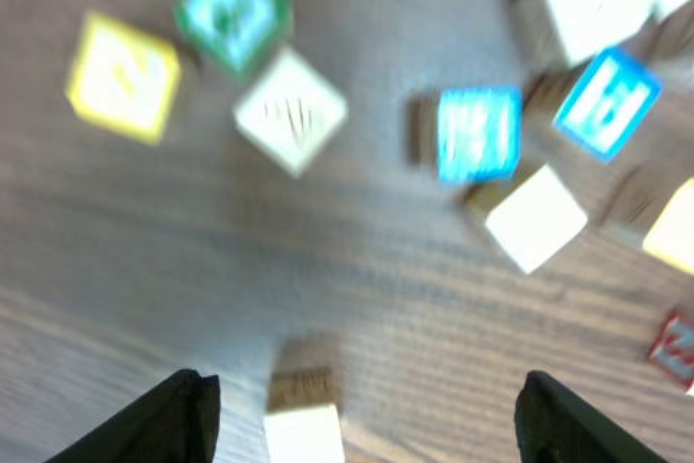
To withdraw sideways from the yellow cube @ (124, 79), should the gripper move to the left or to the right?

right

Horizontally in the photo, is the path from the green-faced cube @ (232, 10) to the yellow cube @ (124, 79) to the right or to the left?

left

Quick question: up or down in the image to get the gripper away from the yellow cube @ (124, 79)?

down

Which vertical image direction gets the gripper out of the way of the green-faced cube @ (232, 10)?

down

